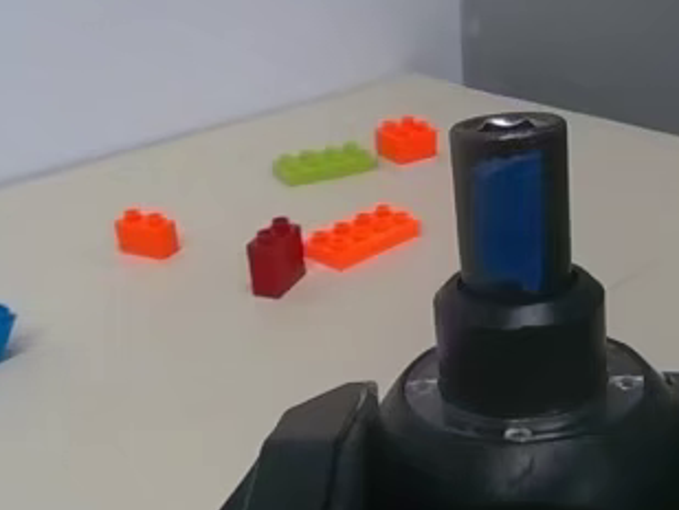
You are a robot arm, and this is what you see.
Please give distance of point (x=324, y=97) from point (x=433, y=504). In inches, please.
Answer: 28.8 in.
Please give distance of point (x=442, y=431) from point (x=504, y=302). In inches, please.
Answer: 0.5 in.
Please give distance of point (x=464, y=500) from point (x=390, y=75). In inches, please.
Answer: 31.0 in.
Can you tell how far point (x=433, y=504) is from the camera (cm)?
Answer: 7.7 cm.
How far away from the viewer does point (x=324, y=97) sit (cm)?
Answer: 79.2 cm.
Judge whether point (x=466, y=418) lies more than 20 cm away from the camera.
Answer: Nope.
